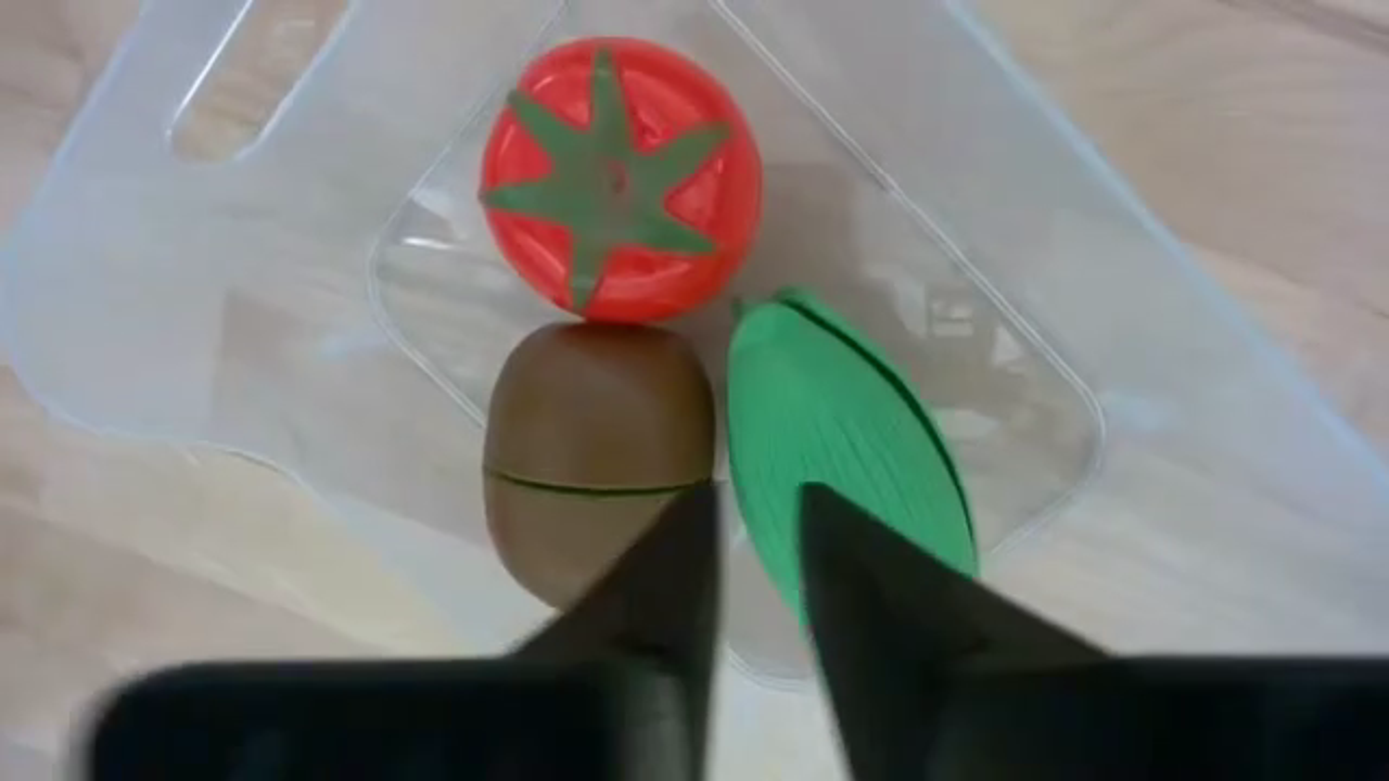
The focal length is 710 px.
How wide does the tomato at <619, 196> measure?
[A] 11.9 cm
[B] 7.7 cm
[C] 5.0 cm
[C]
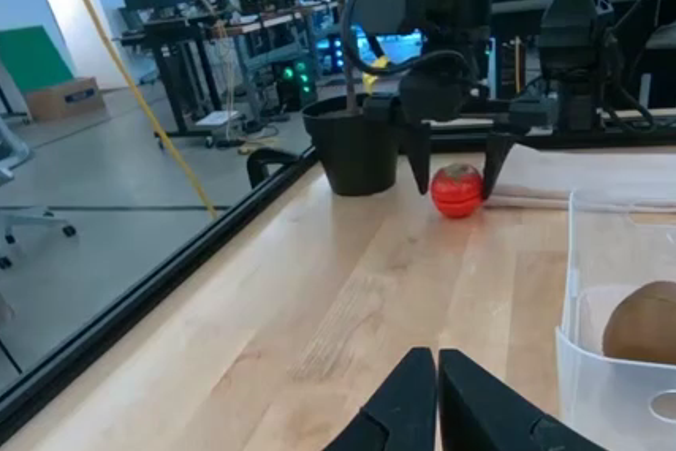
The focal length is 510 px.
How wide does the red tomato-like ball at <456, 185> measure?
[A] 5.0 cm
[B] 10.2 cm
[A]
